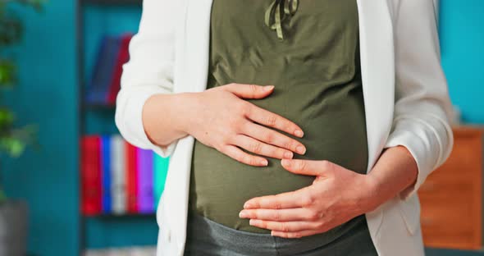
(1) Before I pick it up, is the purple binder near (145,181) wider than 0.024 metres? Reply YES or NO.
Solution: YES.
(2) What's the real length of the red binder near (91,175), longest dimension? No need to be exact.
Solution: It's 0.3 metres long.
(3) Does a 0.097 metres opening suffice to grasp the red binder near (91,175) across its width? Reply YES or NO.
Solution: YES.
